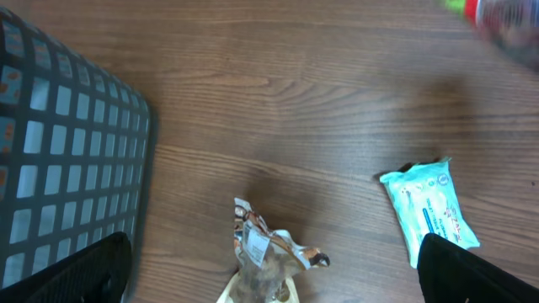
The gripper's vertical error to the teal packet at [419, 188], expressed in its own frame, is 110 millimetres down.
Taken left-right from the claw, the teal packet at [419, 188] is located 178 millimetres to the right.
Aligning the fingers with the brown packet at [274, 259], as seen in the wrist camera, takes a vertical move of 173 millimetres down.
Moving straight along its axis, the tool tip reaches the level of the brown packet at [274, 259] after 154 millimetres.
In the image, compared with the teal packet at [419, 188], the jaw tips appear lower.
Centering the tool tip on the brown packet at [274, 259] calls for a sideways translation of 4 millimetres to the right.
